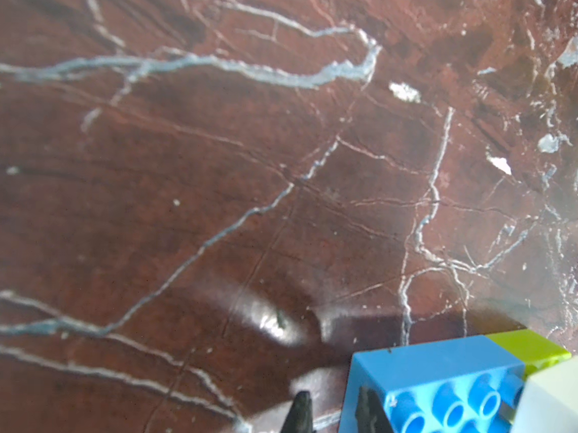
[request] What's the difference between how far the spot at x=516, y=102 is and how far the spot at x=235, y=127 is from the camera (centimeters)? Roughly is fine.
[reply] The depth gap between the spot at x=235, y=127 and the farther spot at x=516, y=102 is 3 cm.
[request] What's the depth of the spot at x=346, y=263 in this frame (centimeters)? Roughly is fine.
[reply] From the look of it, the spot at x=346, y=263 is 10 cm from the camera.
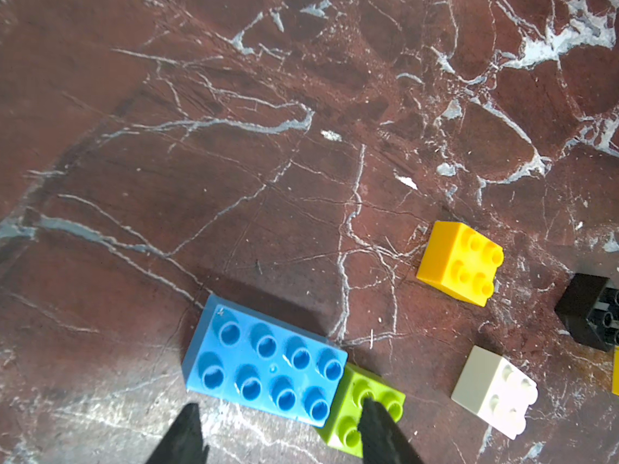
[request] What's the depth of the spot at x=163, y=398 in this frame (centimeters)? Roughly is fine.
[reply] From the look of it, the spot at x=163, y=398 is 15 cm from the camera.
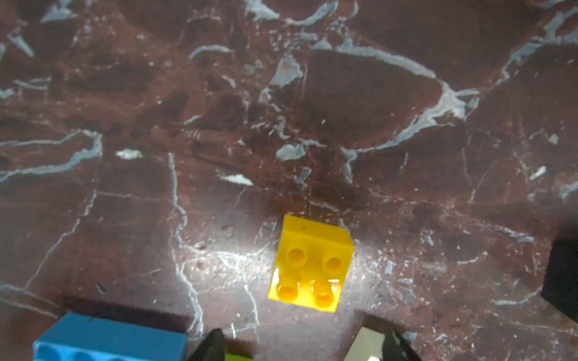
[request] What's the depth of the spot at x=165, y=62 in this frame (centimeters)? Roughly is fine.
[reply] From the look of it, the spot at x=165, y=62 is 11 cm from the camera.
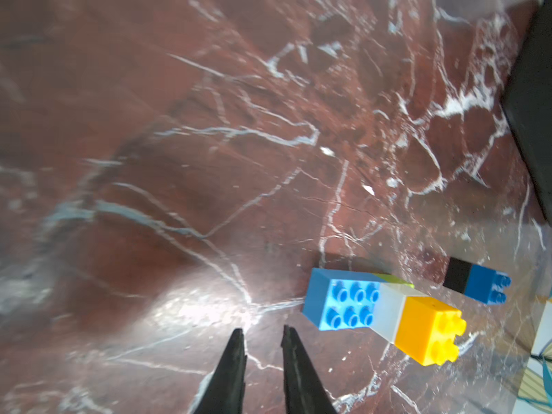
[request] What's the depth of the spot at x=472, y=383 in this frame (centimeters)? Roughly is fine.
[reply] From the look of it, the spot at x=472, y=383 is 37 cm from the camera.
